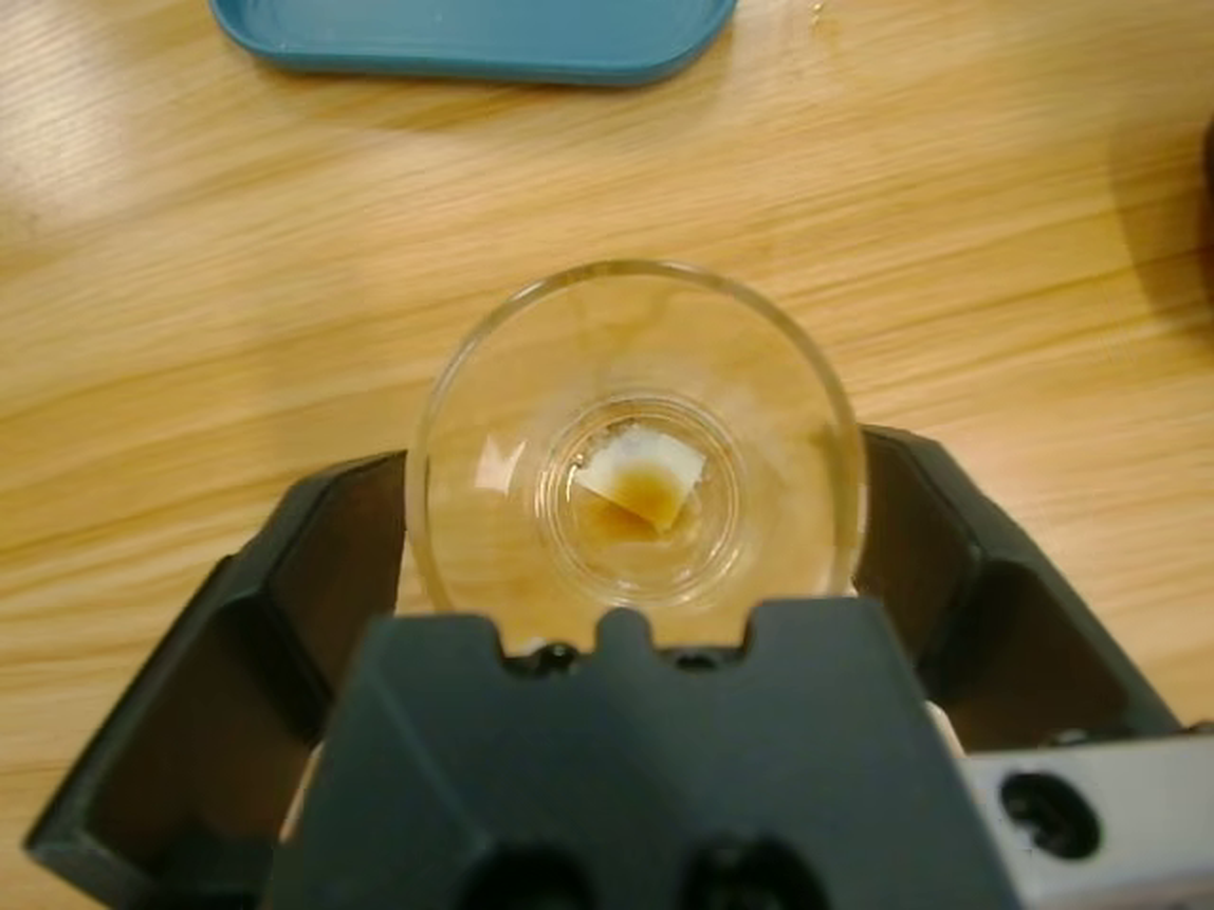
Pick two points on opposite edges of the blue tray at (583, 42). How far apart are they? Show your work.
Physical size ~ 14.9 cm
Edge pixels: (238, 42), (710, 42)
Size in the image = 710 - 238 = 472 px
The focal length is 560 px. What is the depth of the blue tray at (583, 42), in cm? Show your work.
Depth = focal length * physical size / size in the image = 560 * 14.9 / 472 = 17.7 cm
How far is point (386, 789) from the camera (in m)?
0.045
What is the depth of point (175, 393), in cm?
18.1
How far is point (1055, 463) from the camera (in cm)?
16.2
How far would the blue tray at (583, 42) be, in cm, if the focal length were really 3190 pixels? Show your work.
Depth = focal length * physical size / size in the image = 3190 * 14.9 / 472 = 100.7 cm
